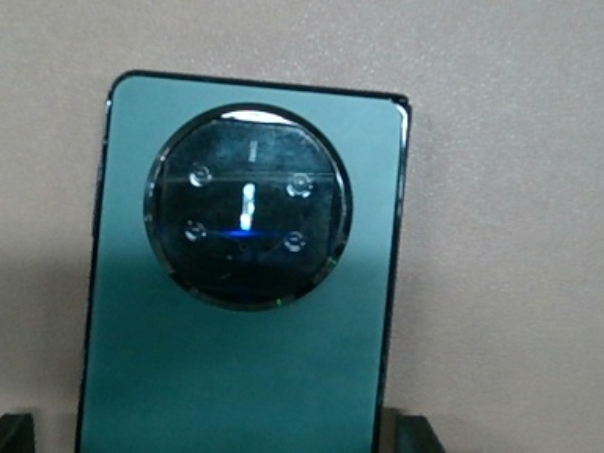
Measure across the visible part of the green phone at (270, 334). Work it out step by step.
Real size ≈ 6.9 cm
Endpoints: (88, 318), (386, 345)
Size in the image = sqrt((386 - 88)^2 + (345 - 318)^2) = 299 px
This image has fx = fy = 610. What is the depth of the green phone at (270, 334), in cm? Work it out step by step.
Distance from the camera = focal length * real size / size in the image = 610 * 6.9 / 299 = 14.1 cm
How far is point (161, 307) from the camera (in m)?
0.141
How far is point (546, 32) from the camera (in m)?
0.153
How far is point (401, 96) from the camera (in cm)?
14.1
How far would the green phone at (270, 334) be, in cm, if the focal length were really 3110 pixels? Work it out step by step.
Distance from the camera = focal length * real size / size in the image = 3110 * 6.9 / 299 = 71.8 cm
